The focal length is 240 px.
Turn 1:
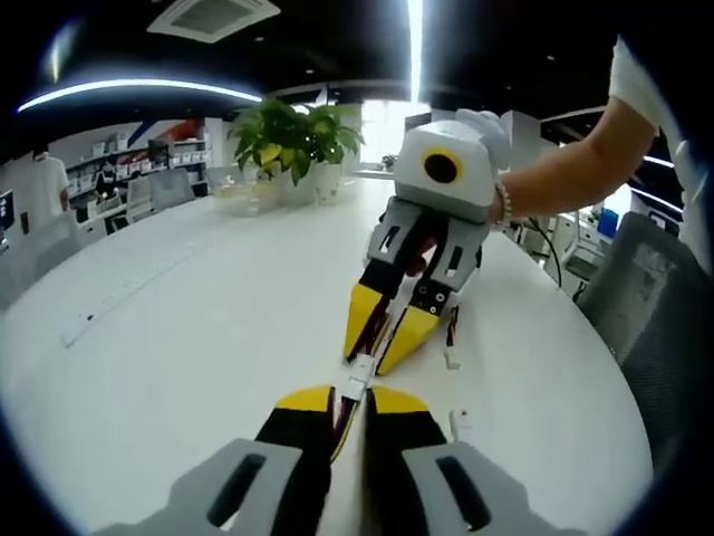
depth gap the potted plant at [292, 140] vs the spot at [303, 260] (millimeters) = 196
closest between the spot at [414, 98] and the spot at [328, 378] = spot at [328, 378]
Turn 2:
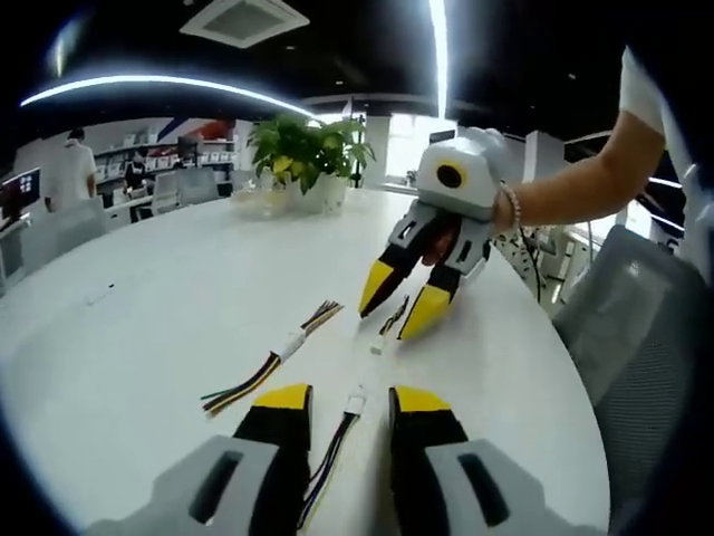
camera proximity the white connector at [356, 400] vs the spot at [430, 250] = white connector at [356, 400]
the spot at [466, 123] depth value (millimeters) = 4190
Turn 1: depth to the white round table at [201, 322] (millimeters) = 171
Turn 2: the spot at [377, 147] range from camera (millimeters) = 4979
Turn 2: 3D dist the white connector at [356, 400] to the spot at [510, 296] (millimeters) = 276
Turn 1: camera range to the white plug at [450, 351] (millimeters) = 156
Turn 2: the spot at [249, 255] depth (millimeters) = 341
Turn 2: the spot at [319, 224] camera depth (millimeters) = 551
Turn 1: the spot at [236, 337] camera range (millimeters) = 161
